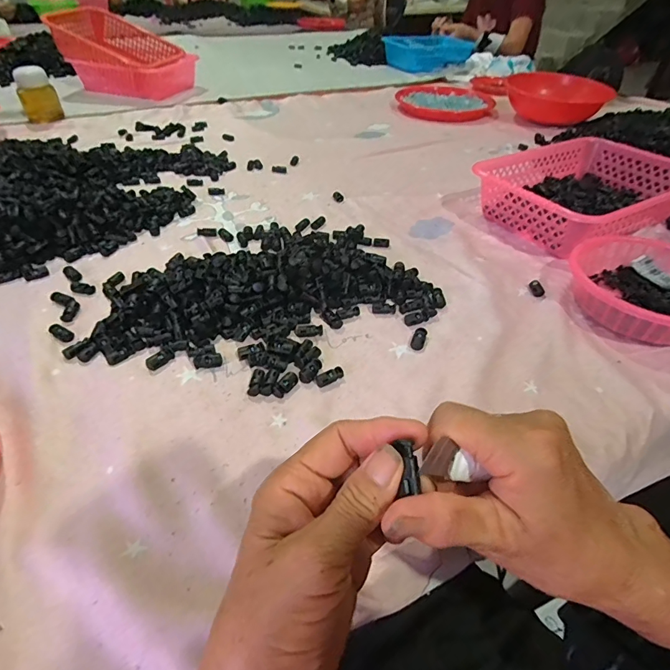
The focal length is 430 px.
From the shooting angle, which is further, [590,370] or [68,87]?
[68,87]

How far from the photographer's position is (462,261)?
0.567m

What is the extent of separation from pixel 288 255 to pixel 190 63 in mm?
946

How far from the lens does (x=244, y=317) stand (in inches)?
18.05

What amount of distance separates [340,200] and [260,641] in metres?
0.635

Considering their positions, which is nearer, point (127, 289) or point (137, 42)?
point (127, 289)

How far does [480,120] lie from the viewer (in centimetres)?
102.4

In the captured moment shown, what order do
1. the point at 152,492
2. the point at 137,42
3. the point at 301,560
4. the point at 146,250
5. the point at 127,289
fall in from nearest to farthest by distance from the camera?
the point at 301,560 < the point at 152,492 < the point at 127,289 < the point at 146,250 < the point at 137,42

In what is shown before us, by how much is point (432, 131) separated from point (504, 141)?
156 mm

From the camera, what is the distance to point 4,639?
0.254 metres

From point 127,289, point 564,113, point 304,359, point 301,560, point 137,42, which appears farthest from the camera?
point 137,42

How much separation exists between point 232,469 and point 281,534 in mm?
165

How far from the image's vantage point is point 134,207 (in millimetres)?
622

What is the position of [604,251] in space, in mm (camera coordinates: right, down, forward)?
(346, -107, 549)

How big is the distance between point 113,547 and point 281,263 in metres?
0.322

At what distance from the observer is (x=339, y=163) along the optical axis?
2.702 ft

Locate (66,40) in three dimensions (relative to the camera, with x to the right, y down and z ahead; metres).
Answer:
(-0.634, -0.698, 1.013)

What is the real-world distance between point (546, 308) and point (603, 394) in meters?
0.127

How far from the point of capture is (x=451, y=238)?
24.25 inches

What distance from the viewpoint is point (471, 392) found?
1.328 feet

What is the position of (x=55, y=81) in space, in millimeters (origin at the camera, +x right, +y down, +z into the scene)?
(-737, -668, 1128)

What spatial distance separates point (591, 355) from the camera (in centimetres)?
43.8

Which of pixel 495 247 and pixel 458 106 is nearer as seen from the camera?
pixel 495 247
